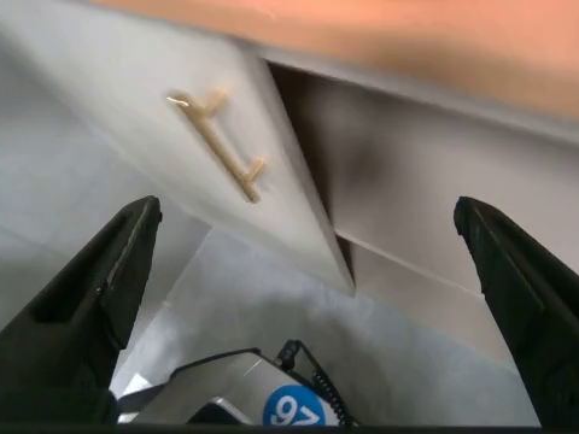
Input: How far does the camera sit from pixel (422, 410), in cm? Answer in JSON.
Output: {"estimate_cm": 77.7}
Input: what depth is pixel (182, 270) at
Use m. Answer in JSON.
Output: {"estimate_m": 1.027}
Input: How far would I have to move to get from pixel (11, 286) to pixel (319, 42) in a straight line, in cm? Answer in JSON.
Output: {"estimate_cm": 72.2}
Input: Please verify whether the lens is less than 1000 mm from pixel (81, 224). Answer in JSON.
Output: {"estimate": true}
